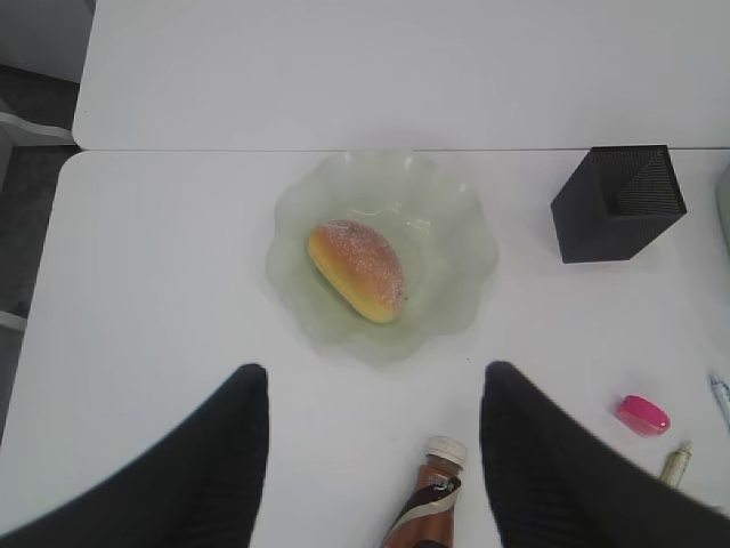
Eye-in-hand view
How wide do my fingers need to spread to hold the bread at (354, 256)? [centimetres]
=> 6.5 cm
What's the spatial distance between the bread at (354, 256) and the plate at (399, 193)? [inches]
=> 4.4 in
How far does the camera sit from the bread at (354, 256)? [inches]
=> 20.1 in
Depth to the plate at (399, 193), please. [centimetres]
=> 59.0 cm
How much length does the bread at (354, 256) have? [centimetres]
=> 11.2 cm
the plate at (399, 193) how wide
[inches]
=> 8.2 in
